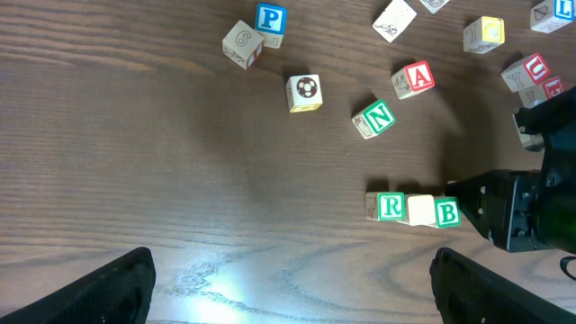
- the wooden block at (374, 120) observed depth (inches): 12
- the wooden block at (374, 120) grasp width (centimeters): 4
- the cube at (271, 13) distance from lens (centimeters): 30
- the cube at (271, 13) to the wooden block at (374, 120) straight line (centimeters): 15
